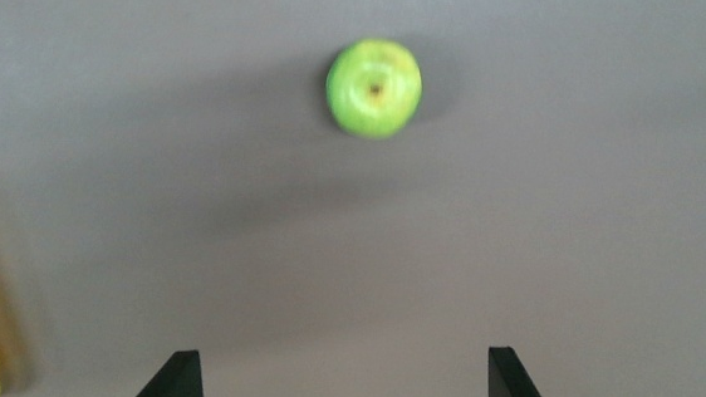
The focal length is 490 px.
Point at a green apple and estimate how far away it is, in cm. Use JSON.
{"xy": [372, 78], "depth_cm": 38.9}
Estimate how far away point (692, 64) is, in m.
0.46
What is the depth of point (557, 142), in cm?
47.7
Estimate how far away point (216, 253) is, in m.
0.50
